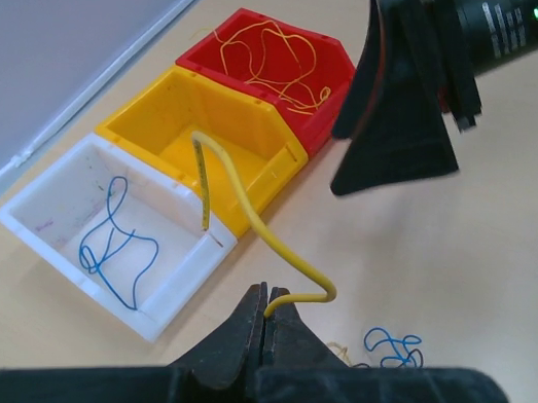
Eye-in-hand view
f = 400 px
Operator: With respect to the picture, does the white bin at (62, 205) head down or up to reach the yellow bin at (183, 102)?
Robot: up
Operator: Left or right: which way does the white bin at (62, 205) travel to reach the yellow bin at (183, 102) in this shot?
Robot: right
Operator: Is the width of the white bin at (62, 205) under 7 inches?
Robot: Yes.
